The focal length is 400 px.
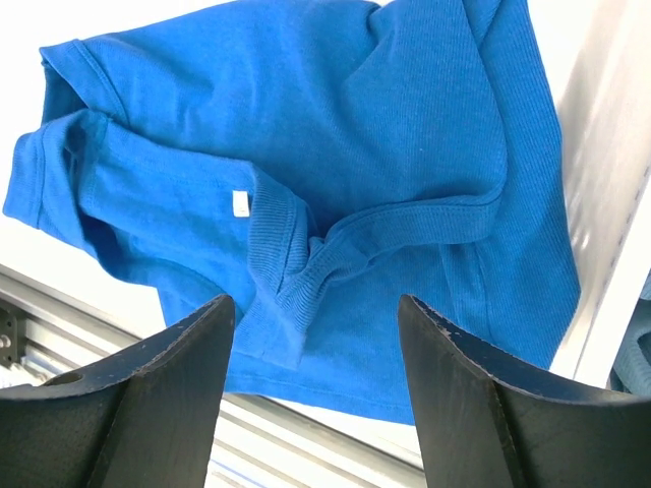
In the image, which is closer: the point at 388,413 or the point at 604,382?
the point at 604,382

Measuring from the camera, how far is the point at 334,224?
9.37 inches

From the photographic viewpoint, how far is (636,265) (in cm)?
13.1

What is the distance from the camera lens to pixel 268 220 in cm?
20.4

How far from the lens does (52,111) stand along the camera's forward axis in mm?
283

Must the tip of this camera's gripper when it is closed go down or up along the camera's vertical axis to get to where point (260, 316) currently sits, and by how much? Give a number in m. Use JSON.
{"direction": "down", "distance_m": 0.023}

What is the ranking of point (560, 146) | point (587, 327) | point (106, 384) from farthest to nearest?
point (587, 327)
point (560, 146)
point (106, 384)

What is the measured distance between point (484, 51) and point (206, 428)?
190mm

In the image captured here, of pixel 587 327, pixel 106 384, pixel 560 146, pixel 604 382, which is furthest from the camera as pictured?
pixel 587 327

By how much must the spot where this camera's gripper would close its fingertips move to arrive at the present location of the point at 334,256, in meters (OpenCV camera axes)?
(0.008, -0.016, 0.048)

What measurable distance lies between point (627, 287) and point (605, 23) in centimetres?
13.5

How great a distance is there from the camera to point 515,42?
0.581 ft

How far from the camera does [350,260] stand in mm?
205

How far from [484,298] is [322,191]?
0.362ft

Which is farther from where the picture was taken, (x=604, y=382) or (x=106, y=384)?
(x=604, y=382)

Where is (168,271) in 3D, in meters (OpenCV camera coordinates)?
(-0.119, 0.019, 0.301)

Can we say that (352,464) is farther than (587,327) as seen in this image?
Yes

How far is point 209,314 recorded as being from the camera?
0.383ft

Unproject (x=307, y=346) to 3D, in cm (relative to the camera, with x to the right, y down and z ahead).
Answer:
(-1.2, 6.8, 27.3)

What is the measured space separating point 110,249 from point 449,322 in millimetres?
281

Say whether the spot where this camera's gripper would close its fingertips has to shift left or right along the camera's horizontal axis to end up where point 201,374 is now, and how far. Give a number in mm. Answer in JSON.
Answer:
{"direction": "left", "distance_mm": 29}

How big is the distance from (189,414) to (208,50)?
240mm

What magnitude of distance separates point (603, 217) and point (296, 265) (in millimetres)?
160

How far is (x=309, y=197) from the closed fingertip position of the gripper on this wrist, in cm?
10.5

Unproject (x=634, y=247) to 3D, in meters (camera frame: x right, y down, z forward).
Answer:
(0.102, 0.000, 0.131)

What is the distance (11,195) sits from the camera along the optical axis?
0.910ft

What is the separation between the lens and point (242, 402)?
323 millimetres
